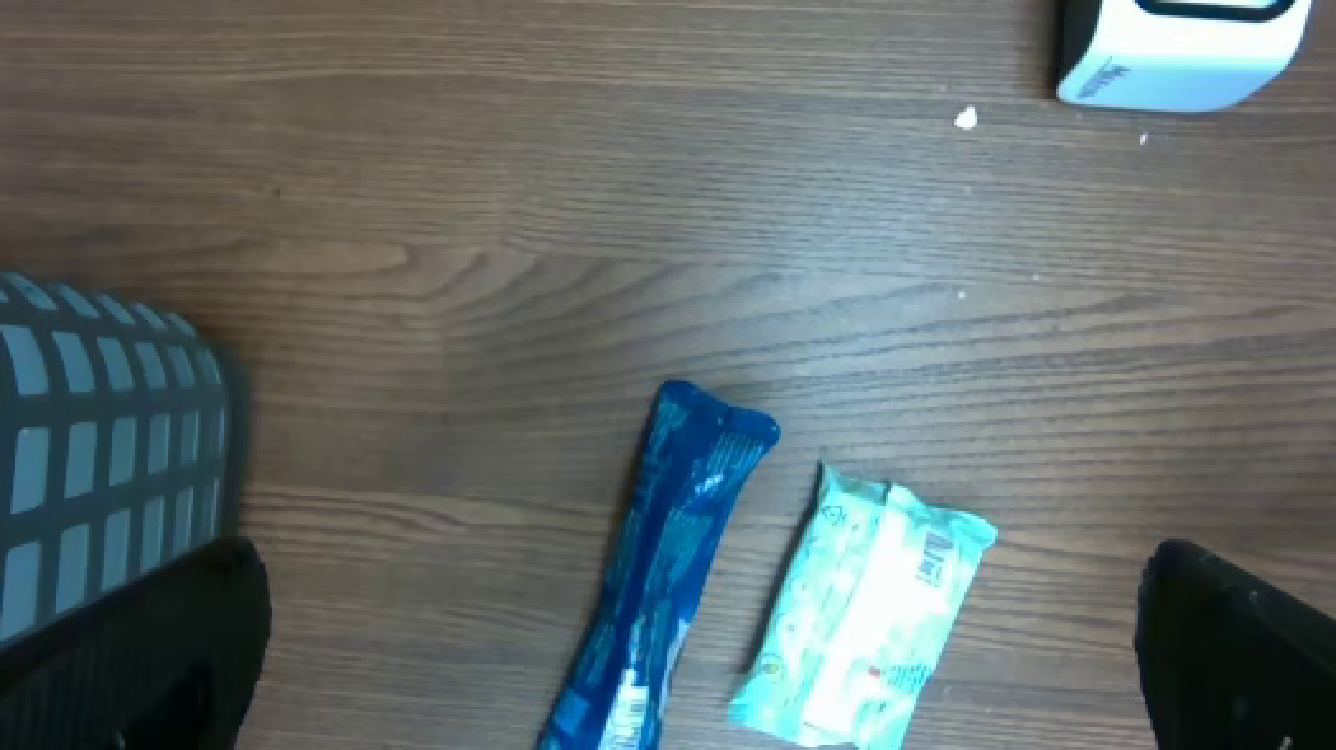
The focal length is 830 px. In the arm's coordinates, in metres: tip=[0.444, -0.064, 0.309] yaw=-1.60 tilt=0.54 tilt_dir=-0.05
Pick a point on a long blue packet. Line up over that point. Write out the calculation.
Long blue packet: at (706, 446)
Going straight down, the gripper lands at: (680, 420)
Offset right in the picture ≈ 0.011 m
Offset up in the picture ≈ -0.011 m
Picture right, in the arm's axes = (cos(yaw), sin(yaw)) = (cos(-1.60), sin(-1.60)) = (-0.029, -1.000)
Picture up, in the arm's axes = (-sin(yaw), cos(yaw)) = (1.000, -0.029)
Move = offset right × picture right + offset up × picture up = 0.011 × (-0.029, -1.000) + (-0.011) × (1.000, -0.029) = (-0.011, -0.011) m
New position = tip + move = (0.444, -0.064) + (-0.011, -0.011) = (0.433, -0.075) m
Distance to move = √((-0.011)² + (-0.011)²) = 0.016 m
Lined up already (within 0.02 m)? 0.016 < 0.02, so yes
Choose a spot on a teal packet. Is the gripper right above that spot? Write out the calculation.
Teal packet: at (886, 558)
Going straight down, the gripper lands at: (680, 420)
Offset right in the picture ≈ 0.094 m
Offset up in the picture ≈ -0.059 m
Picture right, in the arm's axes = (cos(yaw), sin(yaw)) = (cos(-1.60), sin(-1.60)) = (-0.029, -1.000)
Picture up, in the arm's axes = (-sin(yaw), cos(yaw)) = (1.000, -0.029)
Move = offset right × picture right + offset up × picture up = 0.094 × (-0.029, -1.000) + (-0.059) × (1.000, -0.029) = (-0.062, -0.092) m
New position = tip + move = (0.444, -0.064) + (-0.062, -0.092) = (0.382, -0.156) m
Distance to move = √((-0.062)² + (-0.092)²) = 0.111 m
Lined up (within 0.02 m)? 0.111 ≥ 0.02, so no
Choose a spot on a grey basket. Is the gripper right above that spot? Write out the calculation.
Grey basket: at (57, 423)
Going straight down, the gripper lands at: (680, 420)
Offset right in the picture ≈ -0.192 m
Offset up in the picture ≈ 0.005 m
Picture right, in the arm's axes = (cos(yaw), sin(yaw)) = (cos(-1.60), sin(-1.60)) = (-0.029, -1.000)
Picture up, in the arm's axes = (-sin(yaw), cos(yaw)) = (1.000, -0.029)
Move = offset right × picture right + offset up × picture up = -0.192 × (-0.029, -1.000) + 0.005 × (1.000, -0.029) = (0.011, 0.192) m
New position = tip + move = (0.444, -0.064) + (0.011, 0.192) = (0.455, 0.128) m
Distance to move = √(0.011² + 0.192²) = 0.192 m
Lined up (within 0.02 m)? 0.192 ≥ 0.02, so no
